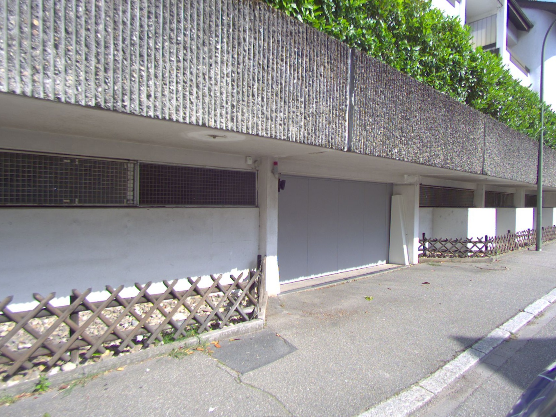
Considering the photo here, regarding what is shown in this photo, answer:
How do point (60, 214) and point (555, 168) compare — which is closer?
point (60, 214)

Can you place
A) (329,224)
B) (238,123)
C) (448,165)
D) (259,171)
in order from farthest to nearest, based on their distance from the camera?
(329,224) > (448,165) > (259,171) > (238,123)

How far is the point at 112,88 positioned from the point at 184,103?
60 cm

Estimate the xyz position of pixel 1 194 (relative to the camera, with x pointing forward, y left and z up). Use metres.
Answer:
(3.57, 2.91, 0.15)

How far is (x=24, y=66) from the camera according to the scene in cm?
221

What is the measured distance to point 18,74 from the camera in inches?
85.8

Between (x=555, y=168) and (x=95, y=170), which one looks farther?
(x=555, y=168)

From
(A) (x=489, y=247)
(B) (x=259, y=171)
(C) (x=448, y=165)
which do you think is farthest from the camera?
(A) (x=489, y=247)

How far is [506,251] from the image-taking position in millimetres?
10014

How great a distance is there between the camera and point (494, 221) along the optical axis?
35.0 feet

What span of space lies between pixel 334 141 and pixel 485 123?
212 inches

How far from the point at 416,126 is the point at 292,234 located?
2.93 meters

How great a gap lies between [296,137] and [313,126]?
0.31m

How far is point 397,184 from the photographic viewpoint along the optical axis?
30.7ft

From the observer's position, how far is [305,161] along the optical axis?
646 cm

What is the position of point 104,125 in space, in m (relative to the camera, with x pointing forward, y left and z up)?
(3.32, 1.69, 0.78)

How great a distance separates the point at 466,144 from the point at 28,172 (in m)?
7.39

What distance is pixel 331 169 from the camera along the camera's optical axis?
7024mm

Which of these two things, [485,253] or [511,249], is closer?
[485,253]

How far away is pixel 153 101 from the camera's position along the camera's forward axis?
9.16ft

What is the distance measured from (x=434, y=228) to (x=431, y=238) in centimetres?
102

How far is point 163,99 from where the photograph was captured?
286 cm

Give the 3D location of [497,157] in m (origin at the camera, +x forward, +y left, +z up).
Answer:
(8.39, -5.27, 1.19)
